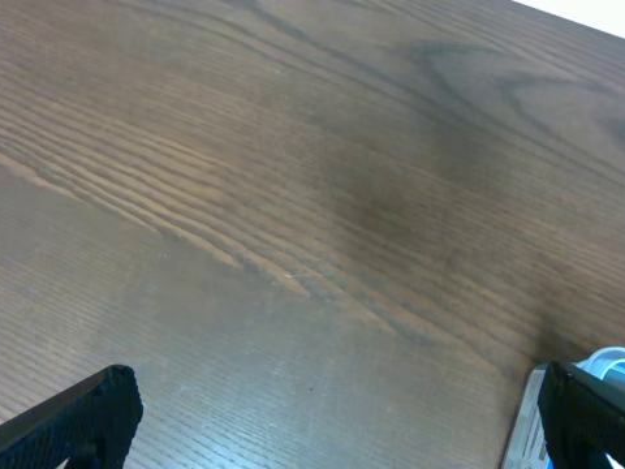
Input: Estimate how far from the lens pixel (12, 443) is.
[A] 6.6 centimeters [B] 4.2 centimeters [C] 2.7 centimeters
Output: A
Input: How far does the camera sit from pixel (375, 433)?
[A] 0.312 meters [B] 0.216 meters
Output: A
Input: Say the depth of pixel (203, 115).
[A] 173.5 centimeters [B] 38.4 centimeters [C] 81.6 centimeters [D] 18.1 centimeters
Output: B
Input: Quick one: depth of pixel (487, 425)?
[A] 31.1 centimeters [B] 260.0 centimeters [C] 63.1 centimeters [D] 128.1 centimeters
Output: A
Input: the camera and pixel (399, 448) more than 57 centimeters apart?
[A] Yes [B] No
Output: B
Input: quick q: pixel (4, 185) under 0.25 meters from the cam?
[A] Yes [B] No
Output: B
